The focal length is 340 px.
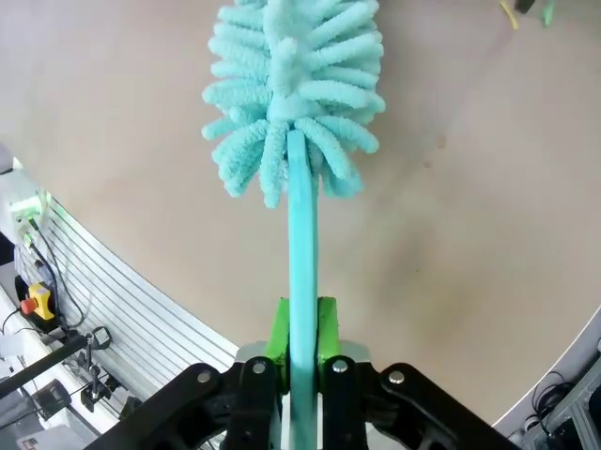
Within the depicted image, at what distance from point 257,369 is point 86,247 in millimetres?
697

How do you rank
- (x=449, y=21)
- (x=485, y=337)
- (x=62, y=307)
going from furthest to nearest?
(x=62, y=307) → (x=485, y=337) → (x=449, y=21)

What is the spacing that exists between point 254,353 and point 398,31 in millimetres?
258

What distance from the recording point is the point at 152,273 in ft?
1.26

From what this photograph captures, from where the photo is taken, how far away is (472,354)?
0.921ft

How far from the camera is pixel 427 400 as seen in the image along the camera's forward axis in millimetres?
89

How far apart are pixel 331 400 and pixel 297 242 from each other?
0.05 metres

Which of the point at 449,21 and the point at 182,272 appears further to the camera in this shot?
the point at 182,272

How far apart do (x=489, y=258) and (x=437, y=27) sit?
197 mm

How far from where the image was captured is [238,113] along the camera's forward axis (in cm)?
12.3

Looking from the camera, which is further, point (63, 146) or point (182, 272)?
point (63, 146)

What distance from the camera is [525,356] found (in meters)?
0.26

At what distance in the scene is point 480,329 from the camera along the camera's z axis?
0.27 meters

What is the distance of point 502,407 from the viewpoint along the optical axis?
28.1 cm

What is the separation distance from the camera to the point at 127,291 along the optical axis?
0.62m

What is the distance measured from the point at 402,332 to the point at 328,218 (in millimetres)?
127

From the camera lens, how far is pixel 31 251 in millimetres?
734

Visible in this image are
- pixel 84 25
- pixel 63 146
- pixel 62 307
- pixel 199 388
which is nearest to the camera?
pixel 199 388

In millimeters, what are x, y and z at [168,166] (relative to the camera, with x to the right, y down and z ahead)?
(-140, -70, 339)

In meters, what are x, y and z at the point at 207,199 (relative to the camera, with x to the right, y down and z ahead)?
(-0.094, -0.033, 0.332)

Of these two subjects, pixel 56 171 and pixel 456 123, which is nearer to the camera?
pixel 456 123

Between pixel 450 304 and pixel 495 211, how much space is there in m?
0.09

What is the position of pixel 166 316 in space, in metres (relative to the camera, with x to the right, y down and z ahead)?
(-0.253, 0.161, 0.596)
